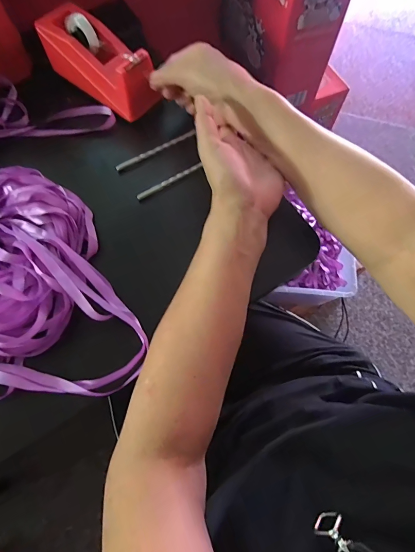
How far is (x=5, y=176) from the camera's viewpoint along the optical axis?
1.181ft

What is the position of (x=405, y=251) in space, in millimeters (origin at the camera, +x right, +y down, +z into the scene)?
(174, -22, 291)

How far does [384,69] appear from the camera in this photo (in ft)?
5.376

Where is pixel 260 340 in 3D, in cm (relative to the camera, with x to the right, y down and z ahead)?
(7.9, 9.7, 50.1)

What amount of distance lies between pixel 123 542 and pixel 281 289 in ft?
1.813

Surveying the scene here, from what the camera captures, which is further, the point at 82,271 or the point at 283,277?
the point at 283,277

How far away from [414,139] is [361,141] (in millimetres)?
240

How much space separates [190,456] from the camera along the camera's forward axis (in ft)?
0.842

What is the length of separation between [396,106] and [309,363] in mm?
1568

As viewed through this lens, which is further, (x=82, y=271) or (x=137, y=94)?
(x=137, y=94)

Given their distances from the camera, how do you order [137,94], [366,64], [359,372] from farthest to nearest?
[366,64]
[359,372]
[137,94]

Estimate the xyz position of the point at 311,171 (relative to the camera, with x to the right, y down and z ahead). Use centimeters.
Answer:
(10.1, -10.1, 32.2)

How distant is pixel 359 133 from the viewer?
4.800 ft

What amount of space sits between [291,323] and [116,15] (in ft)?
1.808

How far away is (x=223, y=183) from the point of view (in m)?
0.297

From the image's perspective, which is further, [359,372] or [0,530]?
[0,530]

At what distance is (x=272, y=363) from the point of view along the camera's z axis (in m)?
0.494

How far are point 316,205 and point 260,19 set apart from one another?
40.5 cm

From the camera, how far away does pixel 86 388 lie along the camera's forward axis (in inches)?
11.93

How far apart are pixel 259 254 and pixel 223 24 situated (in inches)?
22.64

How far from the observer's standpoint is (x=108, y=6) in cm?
48.4

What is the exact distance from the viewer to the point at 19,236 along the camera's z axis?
0.334 metres

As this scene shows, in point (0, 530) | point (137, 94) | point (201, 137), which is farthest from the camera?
point (0, 530)
